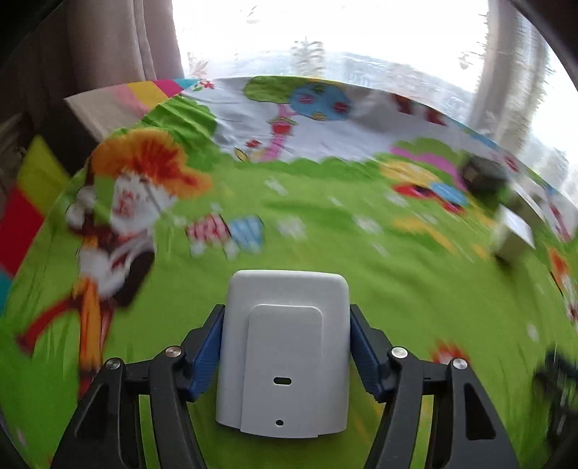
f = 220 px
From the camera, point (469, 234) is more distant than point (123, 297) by 3.9cm.
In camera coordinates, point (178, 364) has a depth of 6.6cm.
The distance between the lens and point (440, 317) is 11.9cm.
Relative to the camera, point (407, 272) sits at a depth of 14.2cm.
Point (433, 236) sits 16.4cm from the camera.
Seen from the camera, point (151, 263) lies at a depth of 14.8cm.
